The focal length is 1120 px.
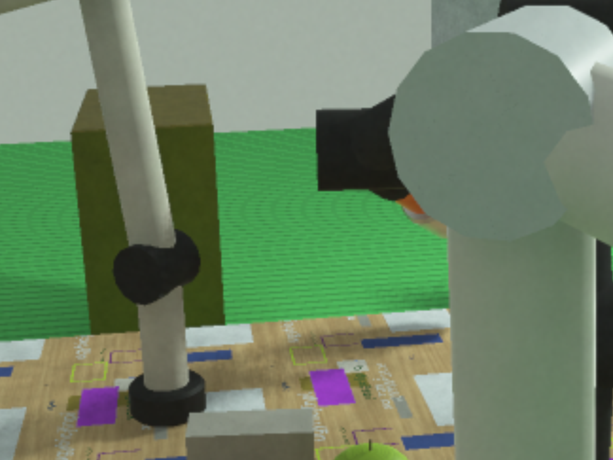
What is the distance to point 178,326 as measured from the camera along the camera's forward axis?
116.4cm

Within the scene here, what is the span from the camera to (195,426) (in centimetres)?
106.2

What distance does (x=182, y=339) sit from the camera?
117.2 cm

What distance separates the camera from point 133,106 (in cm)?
110.0

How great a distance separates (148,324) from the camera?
1155 millimetres

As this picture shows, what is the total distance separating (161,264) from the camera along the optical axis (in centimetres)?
111.8

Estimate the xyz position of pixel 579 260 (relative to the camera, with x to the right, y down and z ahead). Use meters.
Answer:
(0.123, 0.014, 0.504)

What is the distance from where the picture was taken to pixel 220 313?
2.660m

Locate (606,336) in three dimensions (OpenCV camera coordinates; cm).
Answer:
(23.4, 8.3, 87.2)

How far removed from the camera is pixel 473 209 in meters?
0.482

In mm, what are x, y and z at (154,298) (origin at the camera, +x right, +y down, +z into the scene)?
(-152, 68, 1128)

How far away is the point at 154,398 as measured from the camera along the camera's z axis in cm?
116.2
